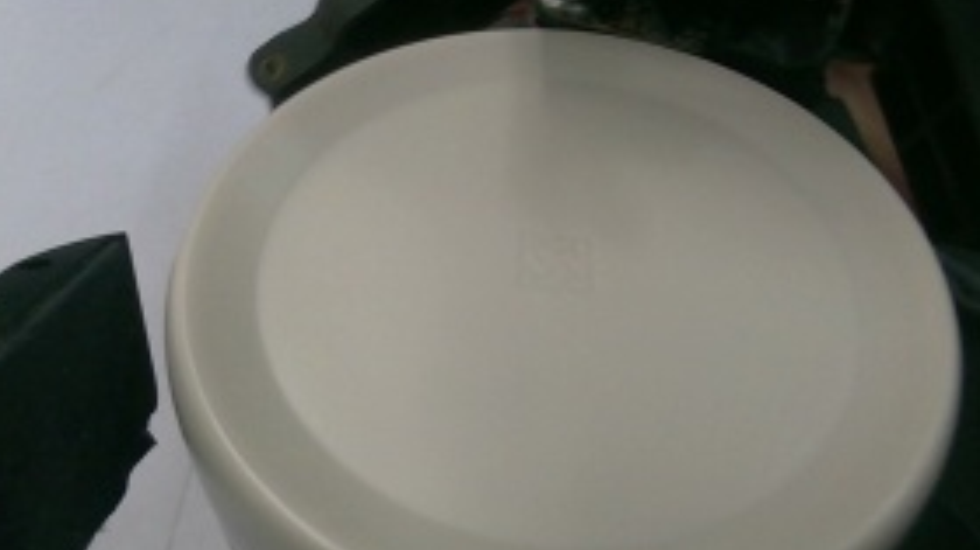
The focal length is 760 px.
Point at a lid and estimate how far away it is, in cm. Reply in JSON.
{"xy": [565, 345], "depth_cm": 7.4}
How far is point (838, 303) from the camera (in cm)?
7.6
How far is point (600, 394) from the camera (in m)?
0.072
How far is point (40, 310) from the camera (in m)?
0.071
